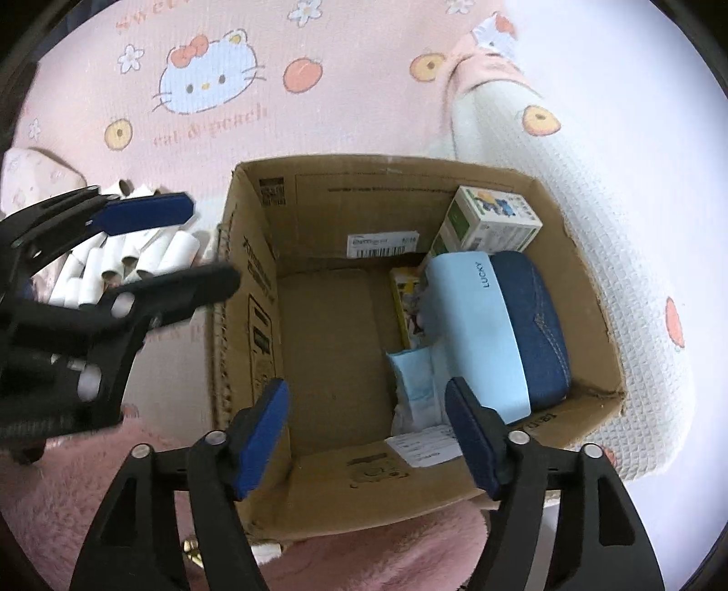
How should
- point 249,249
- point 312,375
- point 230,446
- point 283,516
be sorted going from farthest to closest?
point 312,375 → point 249,249 → point 283,516 → point 230,446

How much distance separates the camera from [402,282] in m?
0.34

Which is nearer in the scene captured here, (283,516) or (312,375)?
(283,516)

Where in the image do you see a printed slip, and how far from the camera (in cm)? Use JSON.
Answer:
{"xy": [427, 448], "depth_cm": 19.0}

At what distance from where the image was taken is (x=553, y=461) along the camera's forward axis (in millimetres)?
58

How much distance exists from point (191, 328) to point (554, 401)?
1.353 feet

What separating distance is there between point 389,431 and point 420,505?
17.3 cm

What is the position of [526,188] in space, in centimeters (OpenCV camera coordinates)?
(17.5, -12.6, 24.3)

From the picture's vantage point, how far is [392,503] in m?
0.12

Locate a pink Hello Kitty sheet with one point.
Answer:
[205, 91]

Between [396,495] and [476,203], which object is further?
[476,203]

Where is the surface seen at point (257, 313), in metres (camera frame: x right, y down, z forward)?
(-0.078, 0.006, 0.197)

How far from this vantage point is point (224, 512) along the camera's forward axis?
1.73 inches

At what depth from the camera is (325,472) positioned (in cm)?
18.2

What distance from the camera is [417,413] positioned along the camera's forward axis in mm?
241

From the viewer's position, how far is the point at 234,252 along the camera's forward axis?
16.2cm

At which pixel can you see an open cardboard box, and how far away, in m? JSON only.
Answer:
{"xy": [255, 318], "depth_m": 0.191}

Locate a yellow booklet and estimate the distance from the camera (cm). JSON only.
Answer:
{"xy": [404, 300], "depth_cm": 33.1}

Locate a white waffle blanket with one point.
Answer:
[594,235]

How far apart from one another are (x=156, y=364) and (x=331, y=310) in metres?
0.25

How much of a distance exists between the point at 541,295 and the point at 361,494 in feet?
0.75

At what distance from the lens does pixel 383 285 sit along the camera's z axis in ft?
1.14

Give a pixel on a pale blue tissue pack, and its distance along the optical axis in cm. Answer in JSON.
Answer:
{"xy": [417, 377], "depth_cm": 25.1}
